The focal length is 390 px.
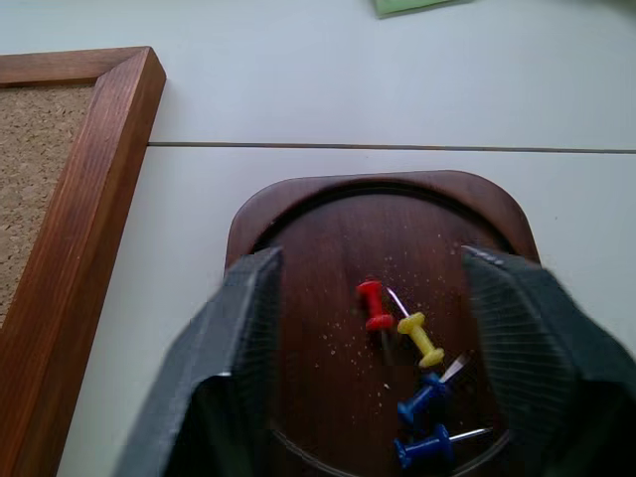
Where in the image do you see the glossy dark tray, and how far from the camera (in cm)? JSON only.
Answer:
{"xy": [298, 214], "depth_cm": 14.6}

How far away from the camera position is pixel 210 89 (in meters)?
0.19

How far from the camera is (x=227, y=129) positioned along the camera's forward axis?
17.7cm

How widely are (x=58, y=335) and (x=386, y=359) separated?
0.336ft

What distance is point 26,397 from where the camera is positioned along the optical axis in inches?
4.34

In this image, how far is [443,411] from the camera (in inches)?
4.54

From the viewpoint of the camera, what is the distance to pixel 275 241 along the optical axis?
141 mm

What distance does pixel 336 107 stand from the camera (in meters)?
0.18

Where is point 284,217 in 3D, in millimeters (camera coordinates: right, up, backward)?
(-10, 8, -144)

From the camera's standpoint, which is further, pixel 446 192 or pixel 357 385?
pixel 446 192

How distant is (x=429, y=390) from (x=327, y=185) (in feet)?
0.26

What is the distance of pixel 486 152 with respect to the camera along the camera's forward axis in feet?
0.54

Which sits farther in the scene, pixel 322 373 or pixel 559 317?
pixel 322 373

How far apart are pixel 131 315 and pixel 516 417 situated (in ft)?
0.40

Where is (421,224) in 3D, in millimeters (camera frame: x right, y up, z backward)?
(40, 5, -144)

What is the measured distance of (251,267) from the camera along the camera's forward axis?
3.47 inches

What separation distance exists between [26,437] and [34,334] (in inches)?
1.16

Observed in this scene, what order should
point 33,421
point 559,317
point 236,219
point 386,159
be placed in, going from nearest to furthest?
point 559,317 < point 33,421 < point 236,219 < point 386,159
